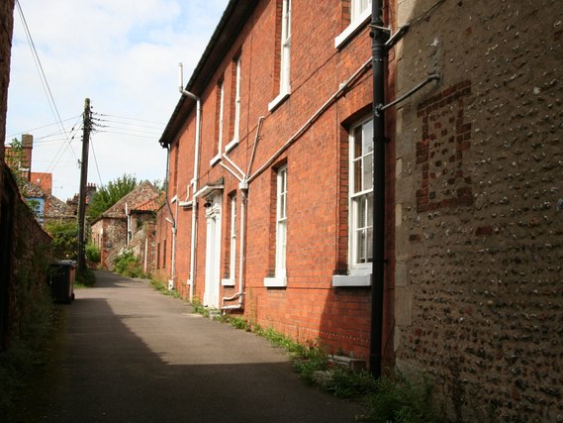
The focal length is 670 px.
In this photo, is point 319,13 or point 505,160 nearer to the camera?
point 505,160

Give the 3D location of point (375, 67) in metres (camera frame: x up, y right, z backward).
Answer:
(1.71, 1.12, -8.04)

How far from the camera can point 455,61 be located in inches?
255

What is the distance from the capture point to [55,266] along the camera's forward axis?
18.0 meters

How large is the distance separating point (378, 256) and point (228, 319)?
7583 mm

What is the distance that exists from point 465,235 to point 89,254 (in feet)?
150

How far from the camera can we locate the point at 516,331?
17.5ft

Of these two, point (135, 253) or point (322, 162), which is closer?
point (322, 162)

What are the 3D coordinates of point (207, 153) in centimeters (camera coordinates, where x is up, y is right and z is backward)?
(165, -209, -1902)

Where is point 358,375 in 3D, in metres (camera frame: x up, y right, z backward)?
(-1.85, 0.87, -7.62)

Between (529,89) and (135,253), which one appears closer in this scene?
(529,89)

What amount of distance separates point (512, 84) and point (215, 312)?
11.2m

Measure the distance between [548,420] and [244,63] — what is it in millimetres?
11747

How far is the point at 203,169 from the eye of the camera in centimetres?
1957

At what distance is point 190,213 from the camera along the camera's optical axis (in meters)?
21.7

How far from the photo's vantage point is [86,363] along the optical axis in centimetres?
933

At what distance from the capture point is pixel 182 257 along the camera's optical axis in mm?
22796

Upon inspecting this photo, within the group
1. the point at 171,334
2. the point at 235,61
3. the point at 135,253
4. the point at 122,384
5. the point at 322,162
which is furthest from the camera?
the point at 135,253

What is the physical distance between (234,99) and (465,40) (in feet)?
35.0

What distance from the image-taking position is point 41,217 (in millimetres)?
42048

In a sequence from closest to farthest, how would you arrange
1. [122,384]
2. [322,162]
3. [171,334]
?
[122,384] → [322,162] → [171,334]

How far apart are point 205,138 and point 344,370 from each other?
1224 centimetres

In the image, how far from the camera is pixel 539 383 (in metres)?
5.01
